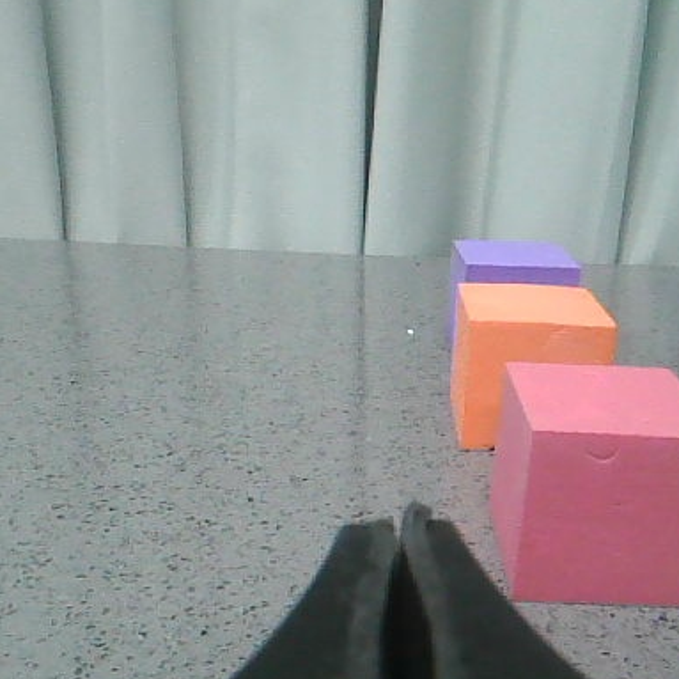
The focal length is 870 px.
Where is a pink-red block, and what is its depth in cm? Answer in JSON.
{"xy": [612, 456], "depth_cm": 25.9}
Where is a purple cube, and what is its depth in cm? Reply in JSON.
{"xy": [483, 261], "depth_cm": 45.7}
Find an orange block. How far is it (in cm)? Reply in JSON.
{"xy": [529, 323], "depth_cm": 35.9}
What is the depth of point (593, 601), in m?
0.28
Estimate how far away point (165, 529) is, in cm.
30.8
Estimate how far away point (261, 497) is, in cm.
33.3
